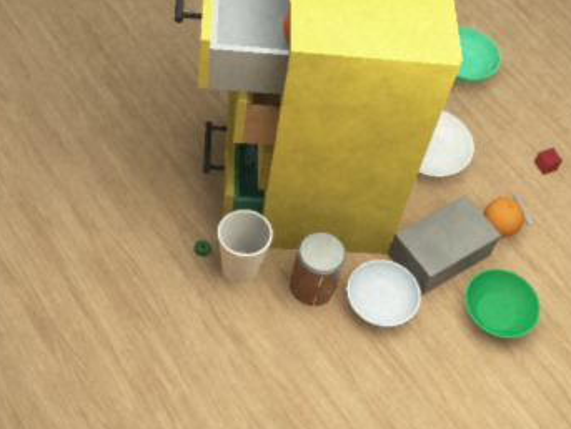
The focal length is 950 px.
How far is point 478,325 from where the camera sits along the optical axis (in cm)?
147.0

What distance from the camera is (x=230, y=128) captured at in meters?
1.53

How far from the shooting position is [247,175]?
5.240 feet

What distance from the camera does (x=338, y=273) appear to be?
1431mm

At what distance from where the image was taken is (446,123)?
5.616 ft

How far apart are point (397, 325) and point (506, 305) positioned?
0.20 m

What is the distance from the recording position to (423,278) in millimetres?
1495

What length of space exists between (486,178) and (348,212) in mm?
344

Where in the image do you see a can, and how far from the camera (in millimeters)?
(317, 268), 1408 millimeters

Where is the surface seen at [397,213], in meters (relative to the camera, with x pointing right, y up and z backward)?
(0.172, 0.001, -1.464)

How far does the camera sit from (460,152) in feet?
5.53

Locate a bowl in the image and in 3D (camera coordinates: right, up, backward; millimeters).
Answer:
(383,293), at (157, -126, -1519)

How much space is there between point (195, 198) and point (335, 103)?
418 mm

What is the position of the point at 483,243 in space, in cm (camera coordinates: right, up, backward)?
(31.9, -4.7, -152.0)

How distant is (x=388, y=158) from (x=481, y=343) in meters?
0.36

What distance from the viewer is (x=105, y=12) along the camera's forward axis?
178.7cm

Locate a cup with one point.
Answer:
(243, 240)
